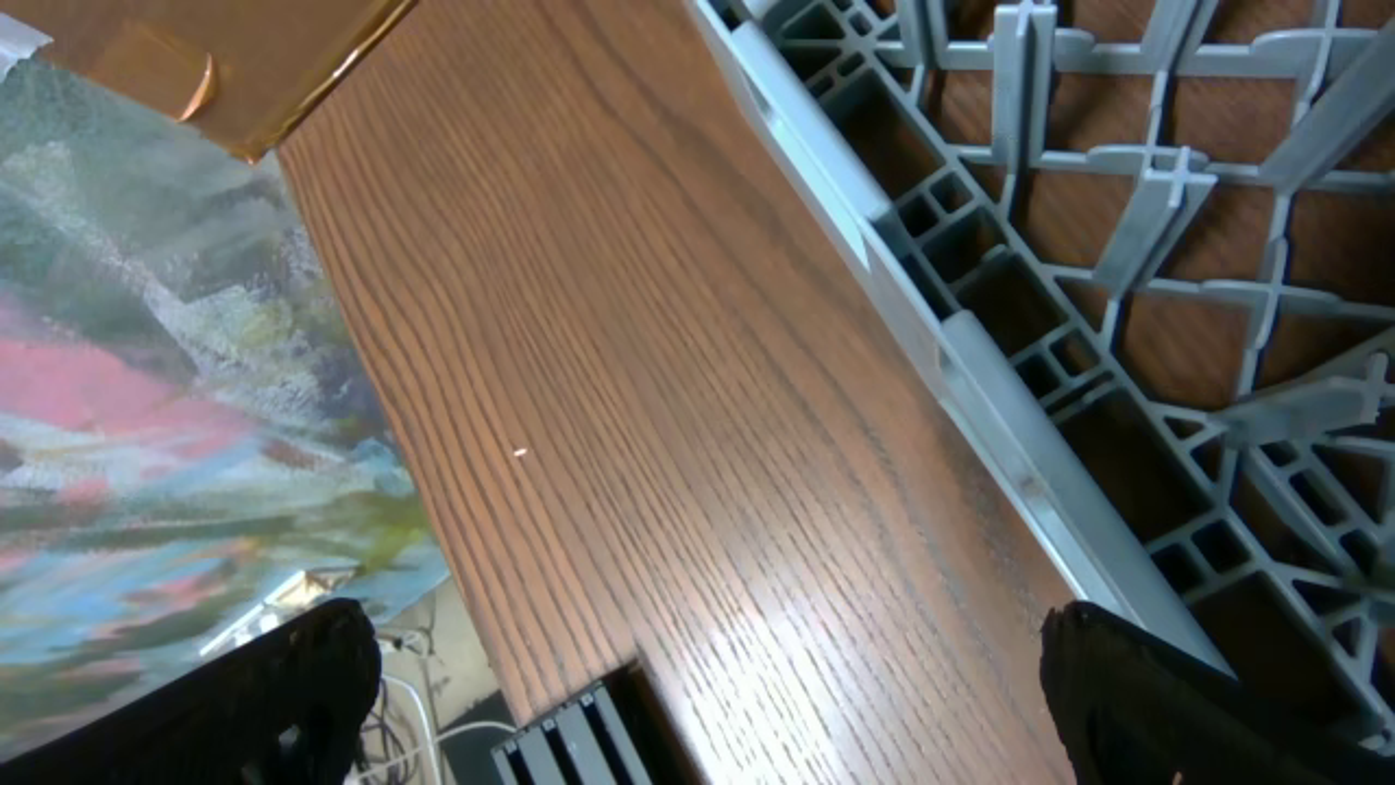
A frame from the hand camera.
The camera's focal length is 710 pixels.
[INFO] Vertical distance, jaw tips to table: 16.7 centimeters
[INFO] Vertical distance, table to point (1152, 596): 10.1 centimeters
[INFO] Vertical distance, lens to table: 25.9 centimeters
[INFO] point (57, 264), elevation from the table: 3.3 centimeters
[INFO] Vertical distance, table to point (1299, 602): 1.6 centimeters
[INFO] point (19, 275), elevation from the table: 4.3 centimeters
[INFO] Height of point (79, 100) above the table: 7.4 centimeters
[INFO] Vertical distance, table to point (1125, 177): 0.0 centimeters
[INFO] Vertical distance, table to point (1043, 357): 1.6 centimeters
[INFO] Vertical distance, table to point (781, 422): 0.0 centimeters
